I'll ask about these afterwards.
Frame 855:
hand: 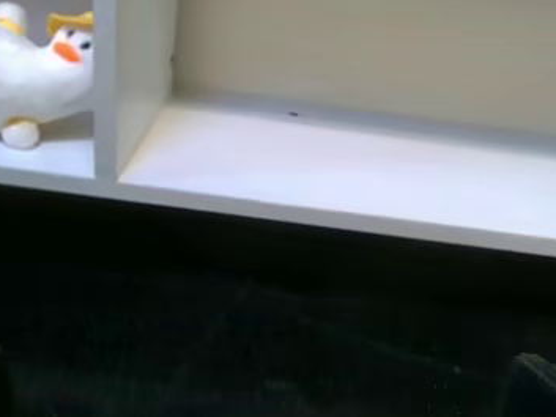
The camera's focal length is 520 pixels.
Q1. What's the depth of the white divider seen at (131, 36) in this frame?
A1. Depth: 29.8cm.

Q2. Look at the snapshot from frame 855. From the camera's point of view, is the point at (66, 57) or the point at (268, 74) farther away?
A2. My answer is the point at (268, 74).

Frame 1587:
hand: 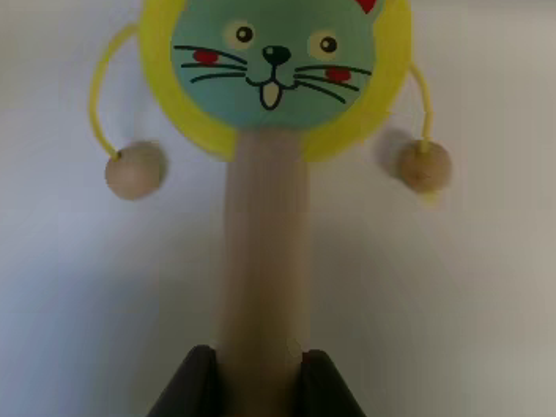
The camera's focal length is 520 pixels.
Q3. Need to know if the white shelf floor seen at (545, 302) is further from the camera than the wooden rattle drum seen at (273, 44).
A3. yep

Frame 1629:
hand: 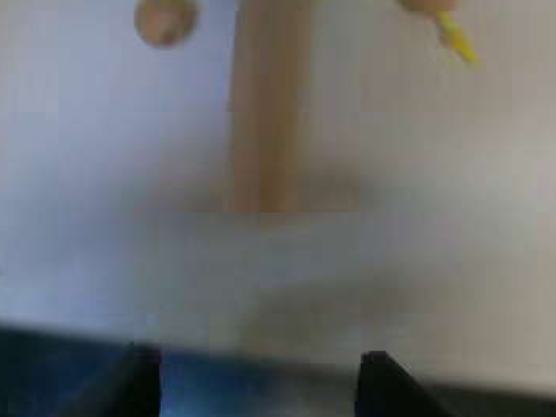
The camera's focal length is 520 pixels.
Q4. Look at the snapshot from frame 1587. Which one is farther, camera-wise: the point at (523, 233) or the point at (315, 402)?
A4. It would be the point at (523, 233).

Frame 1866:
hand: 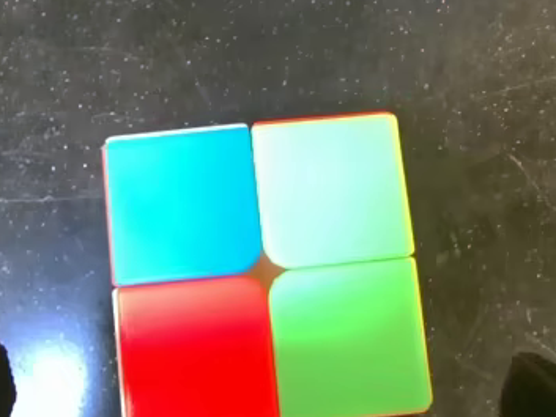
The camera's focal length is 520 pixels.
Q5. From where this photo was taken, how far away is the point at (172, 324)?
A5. It's roughly 8.4cm from the lens.

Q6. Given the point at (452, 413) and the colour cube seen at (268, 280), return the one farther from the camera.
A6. The point at (452, 413), by depth.

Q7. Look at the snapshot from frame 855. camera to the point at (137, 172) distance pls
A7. Looks like 31.8cm.

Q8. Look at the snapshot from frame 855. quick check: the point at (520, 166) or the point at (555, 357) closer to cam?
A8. The closer one is the point at (555, 357).

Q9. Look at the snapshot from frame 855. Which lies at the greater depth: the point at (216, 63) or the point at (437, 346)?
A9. The point at (216, 63), it's more distant.

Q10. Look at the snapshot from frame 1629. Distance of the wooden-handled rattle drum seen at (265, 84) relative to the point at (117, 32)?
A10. Around 4.1cm, point to point.

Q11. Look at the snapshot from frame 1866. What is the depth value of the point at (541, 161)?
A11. The camera is 14.0cm from the point at (541, 161).

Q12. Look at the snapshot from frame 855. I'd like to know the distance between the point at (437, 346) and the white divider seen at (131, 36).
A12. Straight line: 27.8cm.

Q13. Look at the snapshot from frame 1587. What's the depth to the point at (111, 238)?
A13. The camera is 12.2cm from the point at (111, 238).

